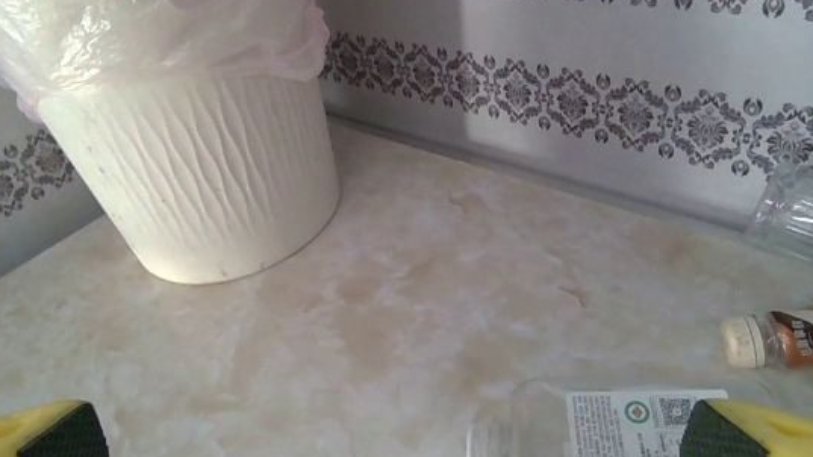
When listing objects in order starting from the image's right edge, does the brown-labelled bottle at (801, 333) come after or before the gripper?
=> before
Hooking the bin at (196, 185) and towing it rightward across the picture would take it which way, toward the centre or away from the centre?
=> toward the centre
